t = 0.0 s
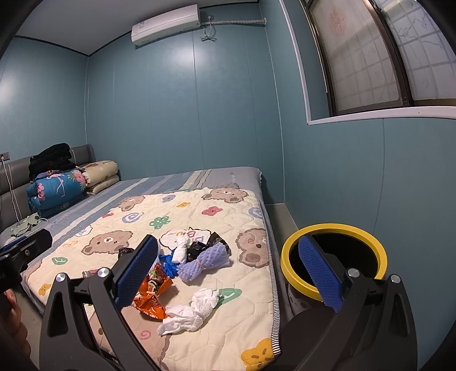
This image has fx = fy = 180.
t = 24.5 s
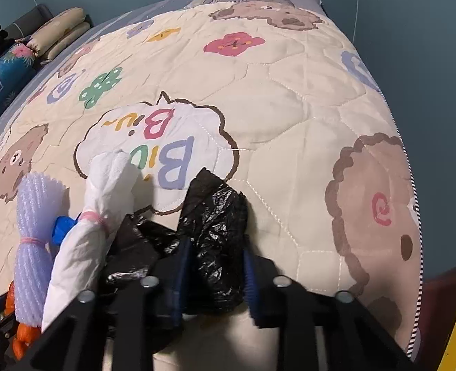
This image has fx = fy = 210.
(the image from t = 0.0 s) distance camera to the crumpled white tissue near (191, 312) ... 23.8 cm
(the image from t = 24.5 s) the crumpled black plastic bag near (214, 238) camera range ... 11.0 cm
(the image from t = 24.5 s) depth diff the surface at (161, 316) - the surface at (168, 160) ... -10.9 cm
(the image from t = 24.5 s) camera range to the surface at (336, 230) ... 11.6 cm
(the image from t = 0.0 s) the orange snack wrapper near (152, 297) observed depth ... 26.1 cm
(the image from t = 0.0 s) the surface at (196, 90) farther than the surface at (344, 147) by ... 113.1 cm
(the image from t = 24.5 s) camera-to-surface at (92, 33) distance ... 94.7 cm
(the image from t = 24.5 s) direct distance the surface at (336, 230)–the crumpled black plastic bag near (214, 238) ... 7.3 cm
